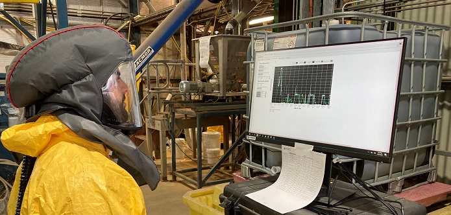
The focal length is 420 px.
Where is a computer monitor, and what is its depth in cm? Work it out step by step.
Location: (329, 98)
Endpoints: (250, 101), (398, 94)
Apparent size = sqrt((398 - 250)^2 + (101 - 94)^2) = 148 px
Real size: about 48.9 cm
Depth = focal length * real size / apparent size = 420 * 48.9 / 148 = 138.8 cm
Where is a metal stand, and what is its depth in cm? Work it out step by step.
Location: (200, 124)
Endpoints: (192, 183), (216, 103)
Apparent size = sqrt((216 - 192)^2 + (183 - 103)^2) = 84 px
Real size: about 81.6 cm
Depth = focal length * real size / apparent size = 420 * 81.6 / 84 = 408.0 cm
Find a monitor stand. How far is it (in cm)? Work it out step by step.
Location: (329, 183)
Endpoints: (323, 152), (337, 201)
Apparent size = sqrt((337 - 323)^2 + (201 - 152)^2) = 51 px
Real size: about 17.5 cm
Depth = focal length * real size / apparent size = 420 * 17.5 / 51 = 144.1 cm
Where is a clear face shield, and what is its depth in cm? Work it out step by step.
Location: (121, 100)
Endpoints: (121, 63), (122, 131)
Apparent size = sqrt((122 - 121)^2 + (131 - 63)^2) = 68 px
Real size: about 25.4 cm
Depth = focal length * real size / apparent size = 420 * 25.4 / 68 = 156.9 cm
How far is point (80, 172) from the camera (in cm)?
122.7
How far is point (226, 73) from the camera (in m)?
3.822
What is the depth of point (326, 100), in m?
1.399
